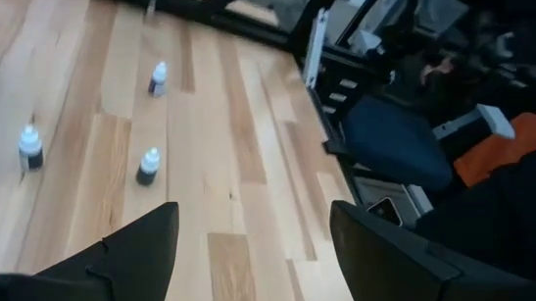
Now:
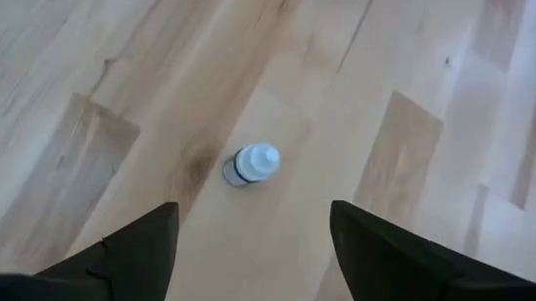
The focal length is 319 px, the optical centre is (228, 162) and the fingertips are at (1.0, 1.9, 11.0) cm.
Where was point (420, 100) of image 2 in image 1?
[225, 229]
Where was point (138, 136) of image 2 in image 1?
out of view
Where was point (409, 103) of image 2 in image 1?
[219, 236]
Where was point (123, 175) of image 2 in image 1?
out of view
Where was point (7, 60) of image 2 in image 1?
out of view
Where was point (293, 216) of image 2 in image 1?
out of view
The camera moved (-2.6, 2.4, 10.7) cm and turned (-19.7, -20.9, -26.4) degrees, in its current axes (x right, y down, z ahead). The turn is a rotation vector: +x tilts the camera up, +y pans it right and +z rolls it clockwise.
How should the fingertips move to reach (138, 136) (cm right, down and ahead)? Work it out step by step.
Same point in image 1: out of view, so can't triangulate
Estimated depth ≈ 17.5 cm
Right of the camera = (x − centre x) × depth ÷ focal length = (138 − 228) × 17.5 ÷ 319 = -4.9 cm
Down from the camera = (y − centre y) × depth ÷ focal length = (136 − 162) × 17.5 ÷ 319 = -1.4 cm
Offset = (right, down, depth) − fingertips = (-4.9, -1.4, 17.5) − (1.0, 1.9, 11.0) = (-5.9, -3.3, 6.5) cm
Is that point where the fingertips would close? no
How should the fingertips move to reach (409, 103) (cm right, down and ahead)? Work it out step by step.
Same point in image 1: (219, 236)
Lens distortion: small
With the camera's turn undone = (219, 236) rotated by (19.7, 20.9, 26.4) degrees = (327, 144)
Disparity in x = 327 − 409 = -82 px
Pixels from centre = 327 − 228 = 99 px
Depth = (focal length × move right − pixels from centre × move ahead) ÷ disparity = (319 × (-2.6) − 99 × 10.7) ÷ (-82) = (-829.4 − 1059.3) ÷ (-82) = -1888.7 ÷ (-82) = 23.0 cm
Right of the camera ≈ 13.2 cm
Down from the camera ≈ -4.3 cm
Offset = (right, down, depth) − fingertips = (13.2, -4.3, 23.0) − (1.0, 1.9, 11.0) = (12.2, -6.2, 12.0) cm
Is that point where the fingertips would close? no
